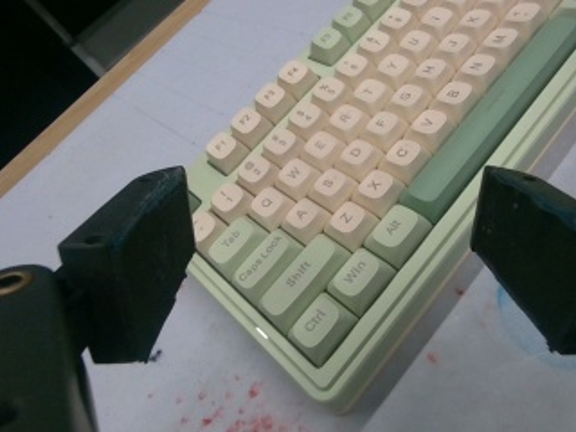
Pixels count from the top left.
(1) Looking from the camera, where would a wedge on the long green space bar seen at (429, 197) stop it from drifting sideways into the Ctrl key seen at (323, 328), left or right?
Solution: left
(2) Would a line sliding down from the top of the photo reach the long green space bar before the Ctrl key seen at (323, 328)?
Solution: yes
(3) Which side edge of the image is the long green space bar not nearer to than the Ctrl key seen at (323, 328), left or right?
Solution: left
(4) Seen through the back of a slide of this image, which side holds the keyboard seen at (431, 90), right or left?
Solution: left
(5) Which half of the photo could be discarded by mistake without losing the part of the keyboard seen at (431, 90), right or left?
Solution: left
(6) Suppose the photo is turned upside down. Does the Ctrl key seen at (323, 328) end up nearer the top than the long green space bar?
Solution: yes
